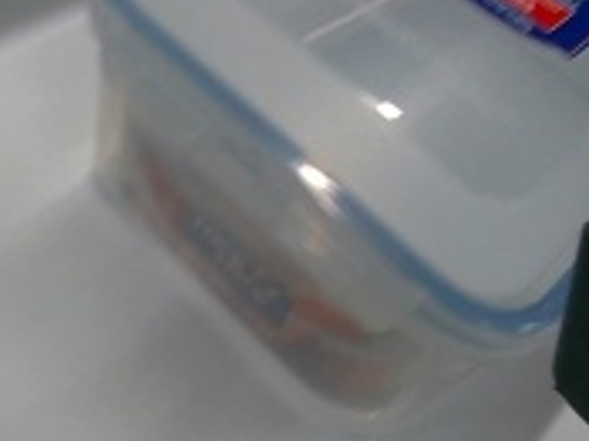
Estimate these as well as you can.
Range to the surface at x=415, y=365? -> 159 mm.
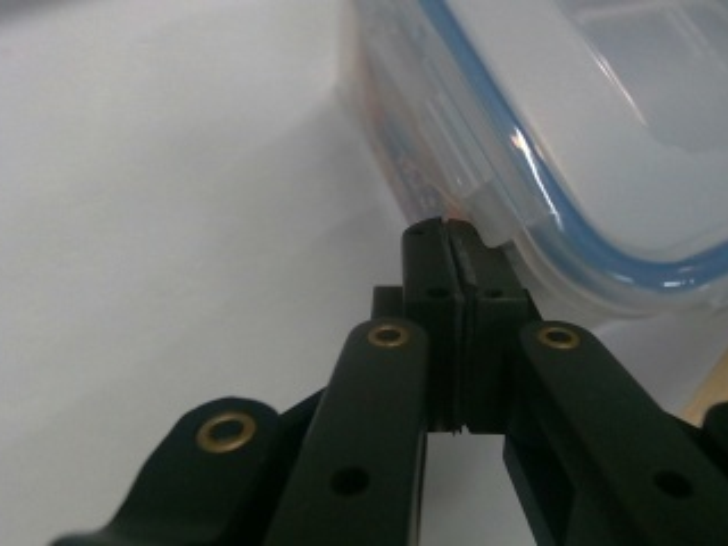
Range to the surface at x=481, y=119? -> 94 mm.
